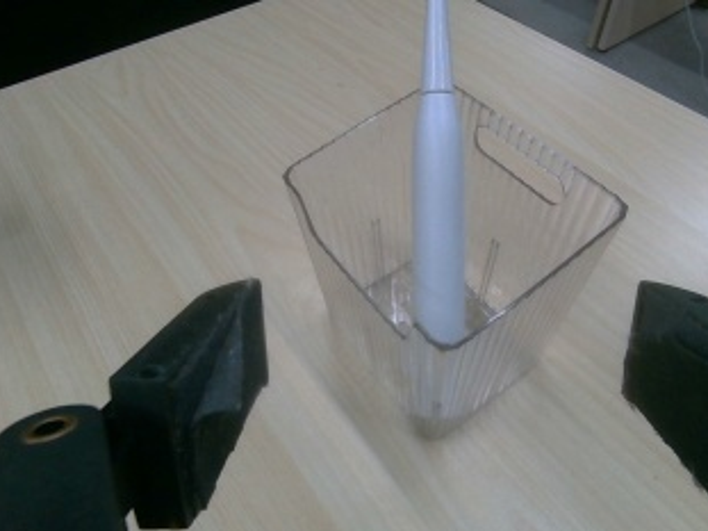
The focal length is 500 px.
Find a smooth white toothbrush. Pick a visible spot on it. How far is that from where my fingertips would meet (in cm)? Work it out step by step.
Where the fingertips would meet: pixel (439, 302), depth ≈ 11.2 cm
Smooth white toothbrush: pixel (438, 229), depth ≈ 21.7 cm
Ahead = object depth - fingertip depth = 21.7 - 11.2 = 10.5 cm
Right of the fingertips ≈ 0.8 cm
Down from the fingertips ≈ -2.6 cm
Total distance = √(ahead² + right² + down²) = √(10.5² + 0.8² + (-2.6)²) = 10.8 cm
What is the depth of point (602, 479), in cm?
23.4
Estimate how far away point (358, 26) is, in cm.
48.6
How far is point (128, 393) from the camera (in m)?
0.062
